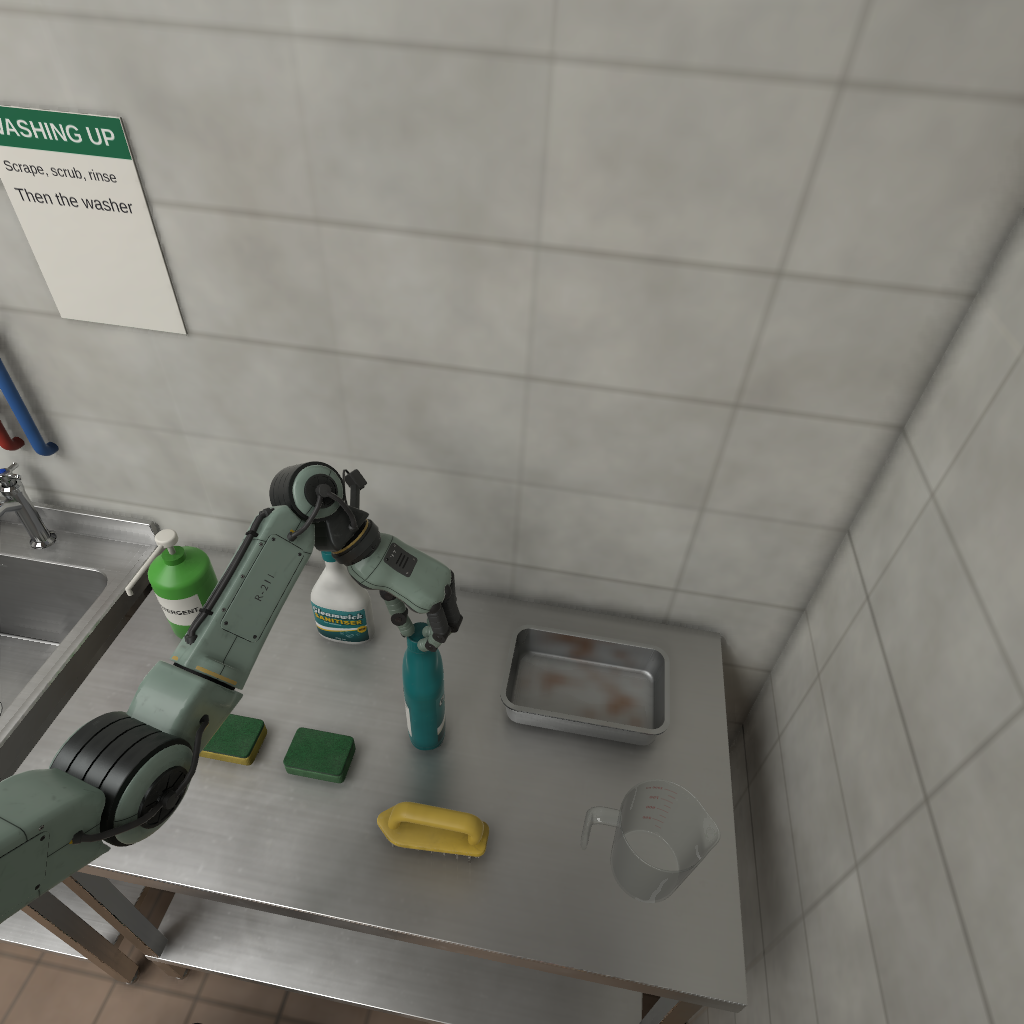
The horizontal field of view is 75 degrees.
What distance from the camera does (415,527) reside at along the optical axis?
124.3cm

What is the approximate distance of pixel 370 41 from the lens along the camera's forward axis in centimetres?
73.9

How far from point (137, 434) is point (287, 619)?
428 millimetres

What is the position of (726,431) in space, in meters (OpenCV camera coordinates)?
(0.319, -0.120, 0.993)

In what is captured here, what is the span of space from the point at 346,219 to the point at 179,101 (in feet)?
0.754

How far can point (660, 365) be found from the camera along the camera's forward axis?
94.0 cm

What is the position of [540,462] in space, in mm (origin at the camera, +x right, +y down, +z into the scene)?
(47, -81, 1091)

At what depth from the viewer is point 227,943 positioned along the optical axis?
1.473 m

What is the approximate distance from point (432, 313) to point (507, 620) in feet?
1.989

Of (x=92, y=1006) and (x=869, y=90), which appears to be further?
(x=92, y=1006)

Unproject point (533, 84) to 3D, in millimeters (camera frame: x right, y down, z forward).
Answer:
(24, -473, 740)

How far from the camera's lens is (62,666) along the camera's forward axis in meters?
1.166

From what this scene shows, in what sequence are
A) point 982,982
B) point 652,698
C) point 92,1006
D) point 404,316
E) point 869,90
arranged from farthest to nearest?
1. point 92,1006
2. point 652,698
3. point 404,316
4. point 869,90
5. point 982,982

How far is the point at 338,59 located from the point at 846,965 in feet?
4.197

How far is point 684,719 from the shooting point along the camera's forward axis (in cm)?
114.9

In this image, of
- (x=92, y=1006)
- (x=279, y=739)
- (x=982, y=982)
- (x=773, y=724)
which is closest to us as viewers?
(x=982, y=982)

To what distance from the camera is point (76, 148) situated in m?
0.869

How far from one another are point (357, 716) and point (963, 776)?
2.784ft

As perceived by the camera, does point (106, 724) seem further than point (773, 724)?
No

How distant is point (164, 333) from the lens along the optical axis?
1.047m

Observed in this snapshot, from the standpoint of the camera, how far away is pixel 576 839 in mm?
994

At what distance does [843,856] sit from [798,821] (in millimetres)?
175
